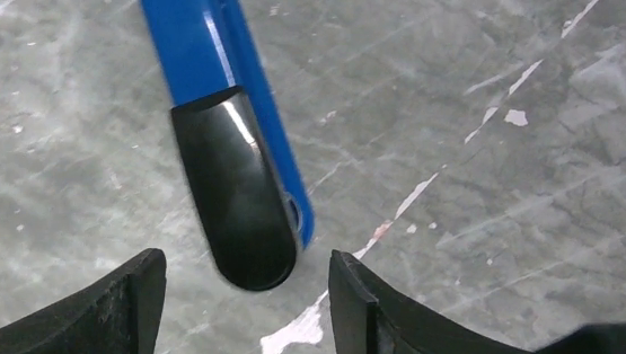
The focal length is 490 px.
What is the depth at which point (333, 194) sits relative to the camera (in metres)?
0.208

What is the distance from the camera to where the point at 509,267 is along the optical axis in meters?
0.214

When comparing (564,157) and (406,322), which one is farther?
(564,157)

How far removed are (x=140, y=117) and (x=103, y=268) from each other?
0.233ft

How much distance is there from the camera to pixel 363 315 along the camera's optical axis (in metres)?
0.096

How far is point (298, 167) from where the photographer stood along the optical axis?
206 millimetres

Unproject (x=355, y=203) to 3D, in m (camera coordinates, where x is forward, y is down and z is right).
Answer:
(0.209, 0.011, 0.017)

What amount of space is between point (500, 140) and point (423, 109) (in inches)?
1.31

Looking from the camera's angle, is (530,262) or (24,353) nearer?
(24,353)

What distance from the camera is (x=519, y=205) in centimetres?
21.0

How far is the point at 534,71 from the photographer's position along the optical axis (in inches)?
7.96

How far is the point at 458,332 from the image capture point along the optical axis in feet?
0.280

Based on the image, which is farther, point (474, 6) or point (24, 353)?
point (474, 6)

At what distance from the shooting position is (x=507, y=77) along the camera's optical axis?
0.202 m

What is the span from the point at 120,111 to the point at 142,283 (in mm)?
104

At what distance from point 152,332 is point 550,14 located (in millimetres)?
184

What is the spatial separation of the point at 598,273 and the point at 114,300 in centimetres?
19.9

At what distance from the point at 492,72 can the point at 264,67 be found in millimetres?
90

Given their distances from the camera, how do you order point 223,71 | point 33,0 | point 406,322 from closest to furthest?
point 406,322
point 223,71
point 33,0

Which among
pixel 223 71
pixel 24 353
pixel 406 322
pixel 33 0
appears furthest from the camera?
pixel 33 0

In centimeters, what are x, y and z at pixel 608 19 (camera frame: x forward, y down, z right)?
(20.0, -5.9, 11.1)

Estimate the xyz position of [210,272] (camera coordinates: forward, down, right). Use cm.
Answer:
(21.3, 4.2, -4.6)

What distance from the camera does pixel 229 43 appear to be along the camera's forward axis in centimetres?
15.6
